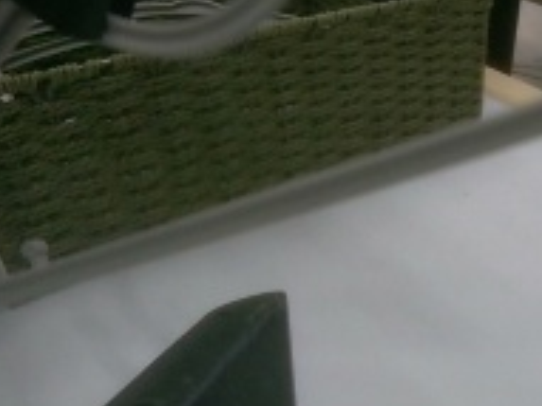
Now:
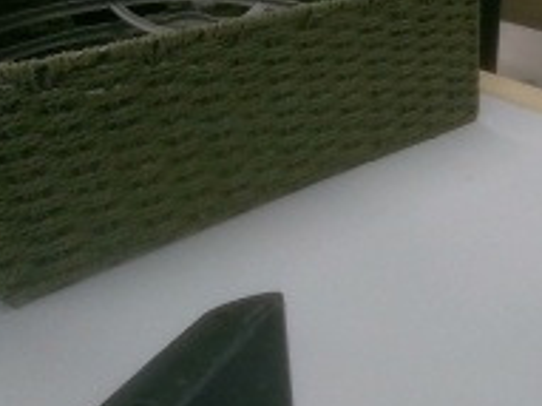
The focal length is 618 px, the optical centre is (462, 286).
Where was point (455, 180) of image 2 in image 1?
[451, 194]
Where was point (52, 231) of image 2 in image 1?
[50, 235]
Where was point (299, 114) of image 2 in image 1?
[299, 123]
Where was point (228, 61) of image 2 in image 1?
[230, 71]
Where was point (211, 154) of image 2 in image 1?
[210, 162]
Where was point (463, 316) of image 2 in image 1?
[447, 345]
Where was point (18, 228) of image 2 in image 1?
[16, 232]
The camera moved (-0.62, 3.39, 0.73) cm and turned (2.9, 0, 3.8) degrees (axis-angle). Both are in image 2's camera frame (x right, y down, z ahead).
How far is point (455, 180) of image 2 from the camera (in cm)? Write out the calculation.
Same point in image 1: (451, 194)
Lens distortion: small
With the camera's turn undone = (451, 194) rotated by (-2.9, 0, -3.8) degrees = (446, 227)
Shift in y = 227 − 180 = 47 px
Pixels from centre = 227 − 286 = -59 px
Depth = (focal length × move down − pixels from centre × move ahead) / shift = (618 × 3.39 − (-59) × 0.73) / 47 = (2095.02 − (-43.07)) / 47 = 2138.09 / 47 = 45.5 cm
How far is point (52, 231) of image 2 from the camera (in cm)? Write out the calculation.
Same point in image 1: (50, 235)
Lens distortion: small
With the camera's turn undone = (50, 235) rotated by (-2.9, 0, -3.8) degrees = (49, 294)
Shift in y = 294 − 231 = 63 px
Pixels from centre = 294 − 286 = 8 px
Depth = (focal length × move down − pixels from centre × move ahead) / shift = (618 × 3.39 − 8 × 0.73) / 63 = (2095.02 − 5.84) / 63 = 2089.18 / 63 = 33.2 cm
